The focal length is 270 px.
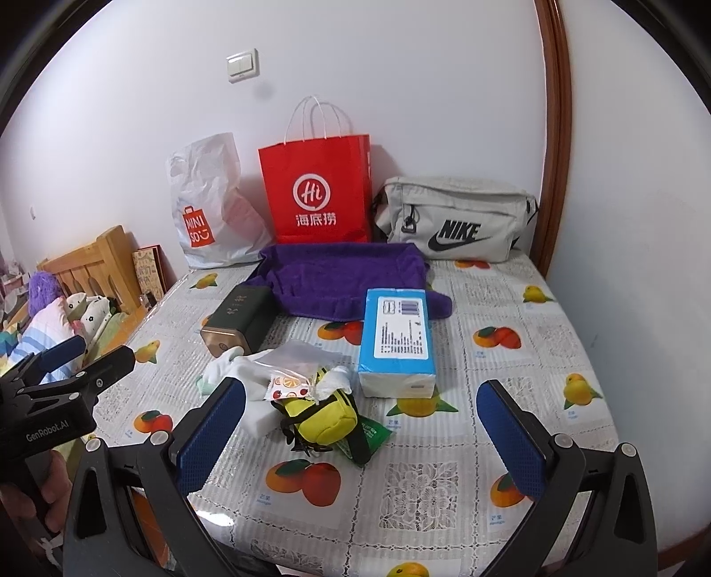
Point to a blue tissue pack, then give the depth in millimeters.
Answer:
[397, 340], 329 millimeters

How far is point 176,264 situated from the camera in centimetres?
84.2

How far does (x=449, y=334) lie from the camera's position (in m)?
0.41

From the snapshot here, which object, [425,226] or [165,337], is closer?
[165,337]

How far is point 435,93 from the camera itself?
49.3cm

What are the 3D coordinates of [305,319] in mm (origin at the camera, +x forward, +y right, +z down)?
(459, -95, 31)

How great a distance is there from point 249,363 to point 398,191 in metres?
0.45

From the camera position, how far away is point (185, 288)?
0.57m

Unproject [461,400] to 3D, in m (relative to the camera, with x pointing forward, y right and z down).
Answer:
(0.315, 0.127, 0.125)

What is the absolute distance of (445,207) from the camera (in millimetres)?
534

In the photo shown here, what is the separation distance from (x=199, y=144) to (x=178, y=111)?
319mm

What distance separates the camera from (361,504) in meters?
0.22

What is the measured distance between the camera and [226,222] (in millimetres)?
532

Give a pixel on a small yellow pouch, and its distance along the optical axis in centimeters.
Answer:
(326, 420), 25.5 centimeters

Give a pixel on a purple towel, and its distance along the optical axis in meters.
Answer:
(342, 280), 0.542 meters

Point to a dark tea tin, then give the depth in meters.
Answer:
[237, 324], 0.363 meters

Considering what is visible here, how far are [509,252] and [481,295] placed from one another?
187 millimetres

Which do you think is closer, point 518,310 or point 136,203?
point 518,310

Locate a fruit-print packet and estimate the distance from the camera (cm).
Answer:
(289, 384), 29.8 cm

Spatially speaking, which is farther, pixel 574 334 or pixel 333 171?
pixel 333 171

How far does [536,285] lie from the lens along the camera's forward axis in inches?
19.91

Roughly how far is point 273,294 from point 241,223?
0.803 feet
